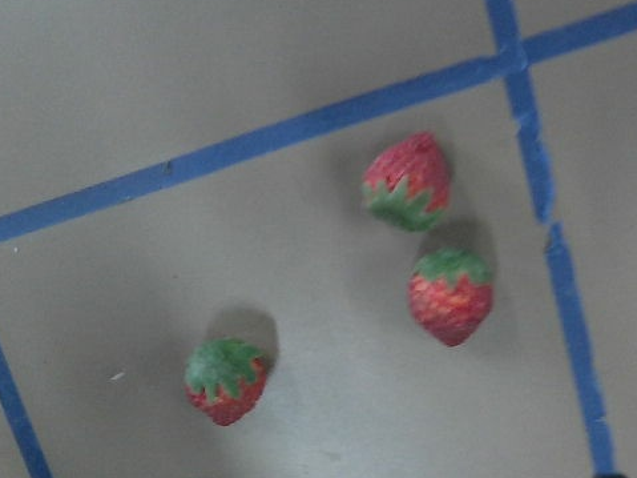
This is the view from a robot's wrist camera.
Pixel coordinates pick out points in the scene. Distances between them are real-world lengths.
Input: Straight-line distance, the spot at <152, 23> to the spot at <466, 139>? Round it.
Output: Best guess: 13 centimetres.
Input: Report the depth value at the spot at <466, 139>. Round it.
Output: It's about 23 centimetres away.
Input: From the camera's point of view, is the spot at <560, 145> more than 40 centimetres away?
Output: nope
